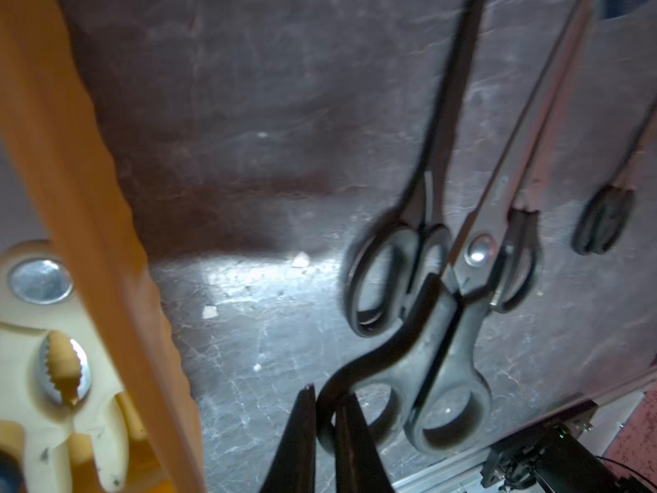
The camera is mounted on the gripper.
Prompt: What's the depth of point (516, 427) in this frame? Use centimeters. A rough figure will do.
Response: About 34 cm from the camera.

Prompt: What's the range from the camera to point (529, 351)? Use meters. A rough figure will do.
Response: I'd say 0.27 m.

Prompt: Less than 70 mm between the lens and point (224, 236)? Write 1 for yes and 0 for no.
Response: 0

